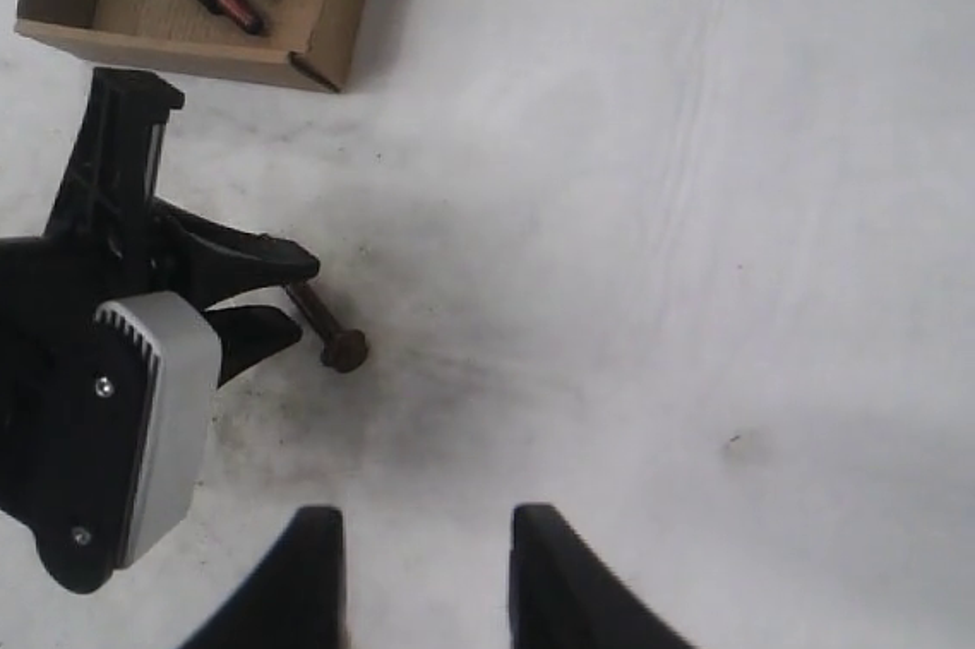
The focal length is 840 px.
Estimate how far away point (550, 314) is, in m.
0.32
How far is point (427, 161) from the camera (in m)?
0.34
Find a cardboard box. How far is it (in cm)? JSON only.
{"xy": [112, 11], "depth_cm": 41.1}
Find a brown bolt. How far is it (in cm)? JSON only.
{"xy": [345, 353], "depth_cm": 33.6}
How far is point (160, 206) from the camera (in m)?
0.28
